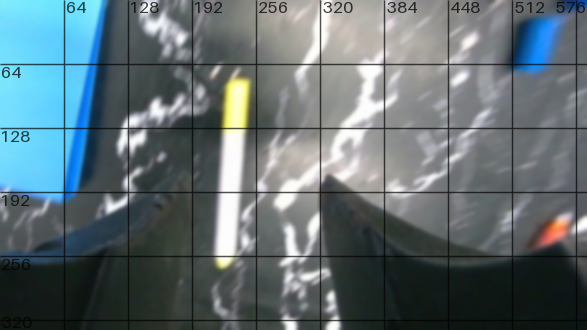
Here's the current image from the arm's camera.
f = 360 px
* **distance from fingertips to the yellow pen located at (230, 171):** 7.8 centimetres
